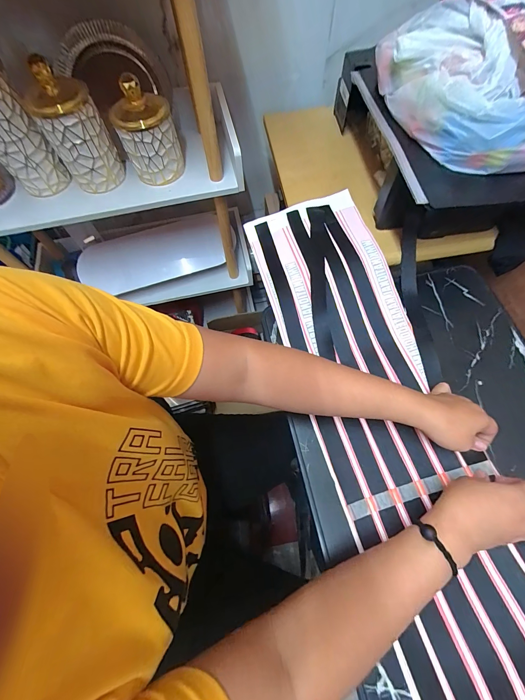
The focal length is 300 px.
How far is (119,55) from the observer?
64.5 centimetres

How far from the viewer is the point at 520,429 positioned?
1.375ft

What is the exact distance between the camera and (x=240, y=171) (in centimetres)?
57.5

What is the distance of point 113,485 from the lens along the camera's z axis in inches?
10.14

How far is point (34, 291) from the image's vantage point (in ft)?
0.709

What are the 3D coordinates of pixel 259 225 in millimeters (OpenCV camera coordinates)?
(-6, -234, 559)

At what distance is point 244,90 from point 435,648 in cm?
120.1

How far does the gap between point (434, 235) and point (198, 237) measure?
25.11 inches

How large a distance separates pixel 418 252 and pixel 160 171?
0.517 metres

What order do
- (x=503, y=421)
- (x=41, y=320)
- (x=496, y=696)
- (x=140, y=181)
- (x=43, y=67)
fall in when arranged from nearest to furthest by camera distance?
(x=41, y=320), (x=496, y=696), (x=503, y=421), (x=43, y=67), (x=140, y=181)

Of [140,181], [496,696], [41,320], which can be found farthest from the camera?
[140,181]

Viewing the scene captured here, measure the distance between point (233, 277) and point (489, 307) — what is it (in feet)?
2.003

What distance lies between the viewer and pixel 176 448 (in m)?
0.323

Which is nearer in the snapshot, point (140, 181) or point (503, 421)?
point (503, 421)

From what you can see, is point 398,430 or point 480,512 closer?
point 480,512

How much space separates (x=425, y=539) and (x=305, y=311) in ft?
1.094

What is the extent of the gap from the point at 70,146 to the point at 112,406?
560 millimetres

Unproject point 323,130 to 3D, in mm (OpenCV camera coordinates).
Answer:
(134, -484, 656)

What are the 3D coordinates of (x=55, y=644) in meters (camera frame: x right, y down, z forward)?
(-0.123, 0.176, 0.177)

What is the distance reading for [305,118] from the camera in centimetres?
67.6

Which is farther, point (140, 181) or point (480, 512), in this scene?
point (140, 181)

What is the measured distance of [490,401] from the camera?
435mm

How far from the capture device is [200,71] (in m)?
0.472
